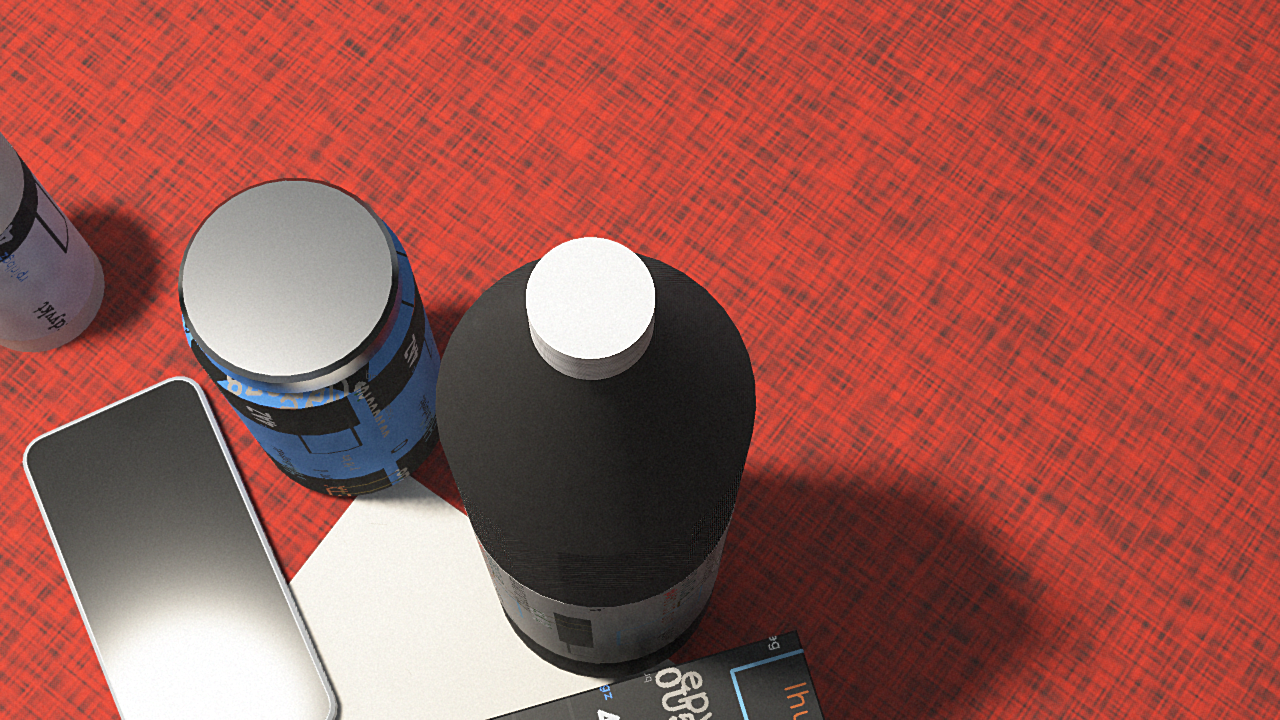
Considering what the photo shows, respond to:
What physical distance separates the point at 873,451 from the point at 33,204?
0.34 metres

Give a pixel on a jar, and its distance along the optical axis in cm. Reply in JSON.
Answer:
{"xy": [314, 333], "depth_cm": 57.3}

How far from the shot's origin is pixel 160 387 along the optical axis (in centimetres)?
71.3

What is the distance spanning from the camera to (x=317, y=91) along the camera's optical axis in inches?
30.16

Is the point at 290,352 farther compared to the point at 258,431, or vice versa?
the point at 258,431

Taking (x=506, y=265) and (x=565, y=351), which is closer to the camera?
(x=565, y=351)

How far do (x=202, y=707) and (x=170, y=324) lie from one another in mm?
162

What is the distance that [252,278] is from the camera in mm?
579

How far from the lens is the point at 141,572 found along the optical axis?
2.261 feet

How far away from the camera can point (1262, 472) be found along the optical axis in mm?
715

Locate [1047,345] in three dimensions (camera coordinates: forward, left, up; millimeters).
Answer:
(732, -171, 6)

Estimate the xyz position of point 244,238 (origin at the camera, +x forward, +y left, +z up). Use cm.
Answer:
(58.3, 13.2, 4.1)

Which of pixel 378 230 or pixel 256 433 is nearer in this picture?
pixel 378 230

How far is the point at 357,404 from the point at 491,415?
163 millimetres

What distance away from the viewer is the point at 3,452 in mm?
714

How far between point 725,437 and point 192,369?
1.101 feet

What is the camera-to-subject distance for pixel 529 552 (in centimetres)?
48.1

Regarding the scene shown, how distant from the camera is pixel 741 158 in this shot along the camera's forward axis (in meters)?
0.76
